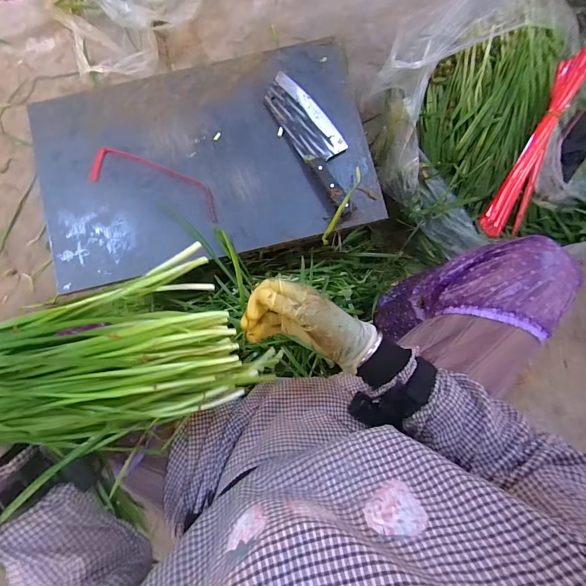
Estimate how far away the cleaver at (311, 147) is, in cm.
61.3
